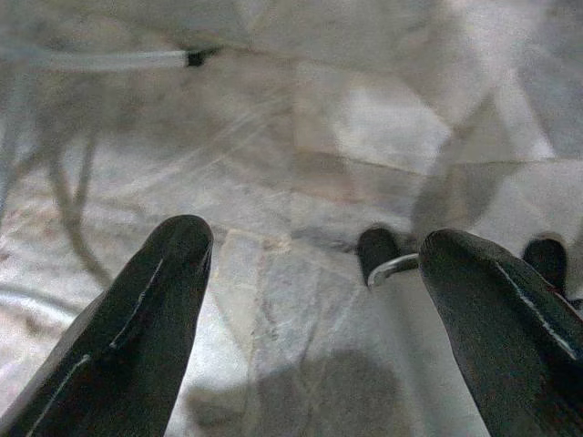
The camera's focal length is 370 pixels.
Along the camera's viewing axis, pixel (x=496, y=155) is 25.0 inches out.
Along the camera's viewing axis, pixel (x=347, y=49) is 24.9 inches out.
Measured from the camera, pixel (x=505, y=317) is 2.6 inches away.
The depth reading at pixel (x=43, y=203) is 25.5 inches.
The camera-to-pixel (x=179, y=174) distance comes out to 25.3 inches.
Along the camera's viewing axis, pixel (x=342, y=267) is 25.1 inches out.
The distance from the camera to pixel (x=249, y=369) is 25.4 inches.
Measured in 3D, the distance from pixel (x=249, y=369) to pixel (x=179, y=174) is 14.1 inches.
